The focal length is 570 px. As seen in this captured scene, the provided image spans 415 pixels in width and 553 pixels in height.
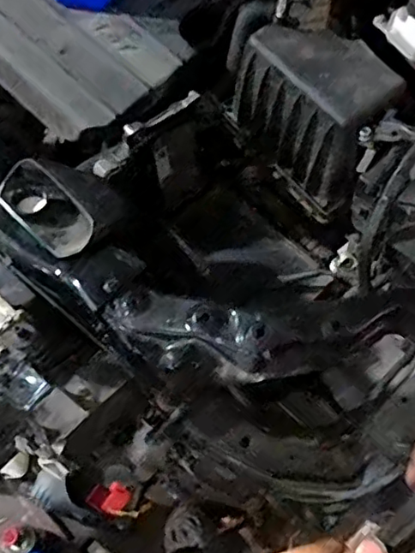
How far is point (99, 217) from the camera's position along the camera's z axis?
0.678 metres

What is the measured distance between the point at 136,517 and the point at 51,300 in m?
0.801

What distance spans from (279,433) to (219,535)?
64.9 centimetres

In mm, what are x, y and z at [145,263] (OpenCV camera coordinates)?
(-72, -15, 666)

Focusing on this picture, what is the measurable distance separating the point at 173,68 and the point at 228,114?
0.342 feet

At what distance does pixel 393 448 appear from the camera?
0.708m

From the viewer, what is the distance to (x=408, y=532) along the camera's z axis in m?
0.322

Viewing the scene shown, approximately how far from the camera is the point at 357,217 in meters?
0.749

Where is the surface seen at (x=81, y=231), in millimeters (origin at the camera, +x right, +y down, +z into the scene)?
(-151, -54, 689)

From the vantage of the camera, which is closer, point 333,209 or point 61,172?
point 61,172

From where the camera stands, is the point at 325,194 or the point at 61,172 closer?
the point at 61,172

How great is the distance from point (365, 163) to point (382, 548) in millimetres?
487

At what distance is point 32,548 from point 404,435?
0.903m

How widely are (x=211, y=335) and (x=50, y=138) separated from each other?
1.616 ft

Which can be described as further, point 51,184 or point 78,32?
point 78,32

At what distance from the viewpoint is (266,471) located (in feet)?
2.525

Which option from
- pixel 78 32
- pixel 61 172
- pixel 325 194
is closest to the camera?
pixel 61 172

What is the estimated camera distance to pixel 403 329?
59.6 cm

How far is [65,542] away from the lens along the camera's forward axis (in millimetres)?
1347

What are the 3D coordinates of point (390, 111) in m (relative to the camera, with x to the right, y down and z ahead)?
(0.228, -0.204, 0.696)

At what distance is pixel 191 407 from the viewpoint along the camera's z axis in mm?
792

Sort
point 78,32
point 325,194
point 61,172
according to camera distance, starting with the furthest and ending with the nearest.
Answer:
point 78,32, point 325,194, point 61,172

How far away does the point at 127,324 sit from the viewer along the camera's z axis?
625 mm
